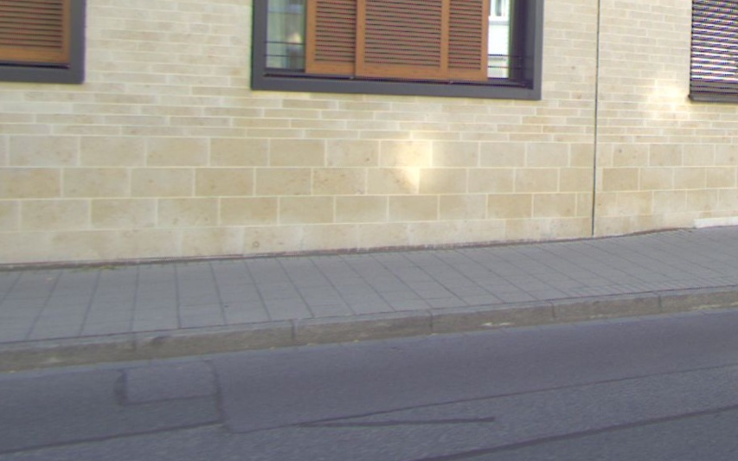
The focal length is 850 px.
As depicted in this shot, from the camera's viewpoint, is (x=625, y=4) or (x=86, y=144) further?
(x=625, y=4)

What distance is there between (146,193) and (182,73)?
1.10 meters

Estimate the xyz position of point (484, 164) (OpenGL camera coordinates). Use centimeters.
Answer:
(123, 66, -905)

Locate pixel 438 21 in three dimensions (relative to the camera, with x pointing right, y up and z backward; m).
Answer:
(0.71, 2.12, -8.91)

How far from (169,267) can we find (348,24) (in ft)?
9.17

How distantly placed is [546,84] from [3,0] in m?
5.17

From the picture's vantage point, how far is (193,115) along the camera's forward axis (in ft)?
27.4

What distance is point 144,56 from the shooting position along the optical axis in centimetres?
819

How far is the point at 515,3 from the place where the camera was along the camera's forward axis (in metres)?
9.20

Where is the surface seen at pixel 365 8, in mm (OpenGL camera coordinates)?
(-37, 2176, -8729)

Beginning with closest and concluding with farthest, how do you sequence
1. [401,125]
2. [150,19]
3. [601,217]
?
[150,19] → [401,125] → [601,217]

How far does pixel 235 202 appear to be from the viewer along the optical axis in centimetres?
854

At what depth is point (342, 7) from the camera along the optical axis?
8.71 metres

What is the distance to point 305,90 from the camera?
853cm

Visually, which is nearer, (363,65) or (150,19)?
(150,19)

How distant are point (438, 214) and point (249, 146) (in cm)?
200

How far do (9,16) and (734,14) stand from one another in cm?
796

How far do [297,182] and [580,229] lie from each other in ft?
10.4

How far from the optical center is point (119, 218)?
839 centimetres

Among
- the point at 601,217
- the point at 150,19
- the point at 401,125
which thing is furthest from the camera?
the point at 601,217

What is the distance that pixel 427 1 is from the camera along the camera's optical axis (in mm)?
8813

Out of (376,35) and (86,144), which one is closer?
(86,144)

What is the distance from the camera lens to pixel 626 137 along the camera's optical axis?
947 cm
